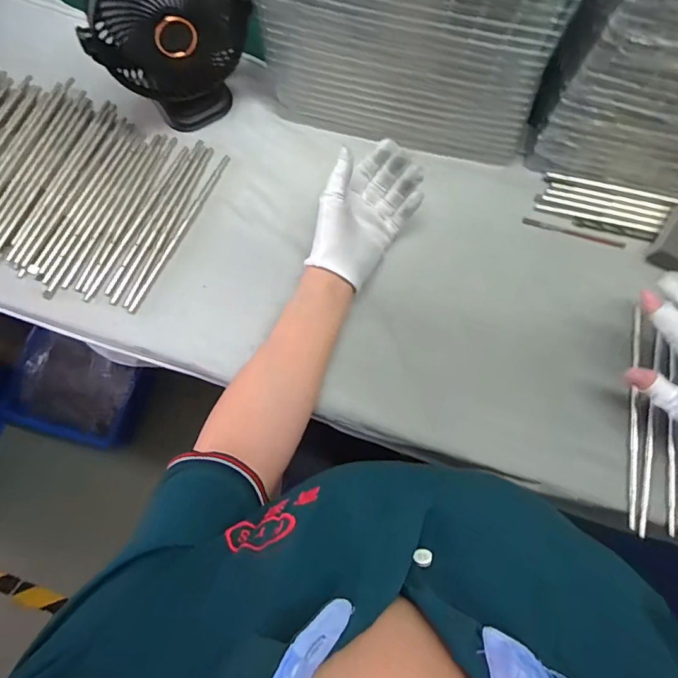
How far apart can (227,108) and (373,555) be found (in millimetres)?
535

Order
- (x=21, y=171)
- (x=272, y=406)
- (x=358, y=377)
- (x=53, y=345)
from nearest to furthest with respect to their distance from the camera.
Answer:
(x=272, y=406) → (x=358, y=377) → (x=21, y=171) → (x=53, y=345)

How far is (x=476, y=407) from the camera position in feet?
1.572

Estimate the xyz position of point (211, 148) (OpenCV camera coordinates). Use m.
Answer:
(-0.153, -0.227, 0.555)

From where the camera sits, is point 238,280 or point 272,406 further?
point 238,280

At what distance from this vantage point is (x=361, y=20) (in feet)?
1.401

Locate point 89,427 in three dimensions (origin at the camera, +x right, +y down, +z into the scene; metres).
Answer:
(-0.609, 0.215, 1.131)

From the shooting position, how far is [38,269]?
51.0 centimetres

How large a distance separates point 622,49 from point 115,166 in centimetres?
52.8

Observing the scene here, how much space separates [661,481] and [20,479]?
1.356m

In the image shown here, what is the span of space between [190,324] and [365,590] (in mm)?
336

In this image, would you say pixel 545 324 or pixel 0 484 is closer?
pixel 545 324

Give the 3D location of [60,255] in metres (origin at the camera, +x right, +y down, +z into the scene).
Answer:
(-0.309, -0.092, 0.515)

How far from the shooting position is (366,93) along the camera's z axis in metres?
0.502

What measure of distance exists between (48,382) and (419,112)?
106.6 cm

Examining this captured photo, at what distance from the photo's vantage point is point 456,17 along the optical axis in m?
0.401

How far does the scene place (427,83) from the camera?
0.468 metres

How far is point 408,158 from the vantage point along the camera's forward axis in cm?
45.1

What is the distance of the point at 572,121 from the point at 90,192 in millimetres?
529

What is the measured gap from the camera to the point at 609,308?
0.472m

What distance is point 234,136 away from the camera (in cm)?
56.2

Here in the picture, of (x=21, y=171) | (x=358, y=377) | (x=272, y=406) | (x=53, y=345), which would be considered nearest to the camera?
(x=272, y=406)

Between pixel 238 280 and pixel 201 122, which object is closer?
pixel 238 280
